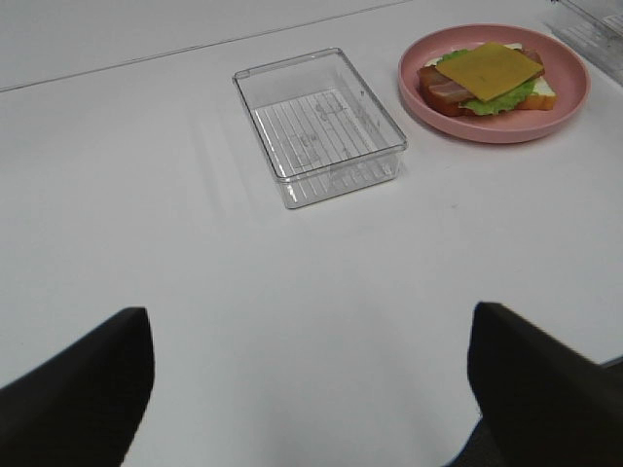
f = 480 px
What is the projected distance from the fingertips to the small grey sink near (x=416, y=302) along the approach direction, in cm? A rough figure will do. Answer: Not in the image.
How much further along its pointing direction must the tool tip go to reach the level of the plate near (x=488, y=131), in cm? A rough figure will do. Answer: 39 cm.
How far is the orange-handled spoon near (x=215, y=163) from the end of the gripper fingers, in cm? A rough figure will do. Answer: Not in the image.
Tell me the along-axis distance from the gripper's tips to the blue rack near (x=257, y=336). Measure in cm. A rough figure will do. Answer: Can't see any blue rack.
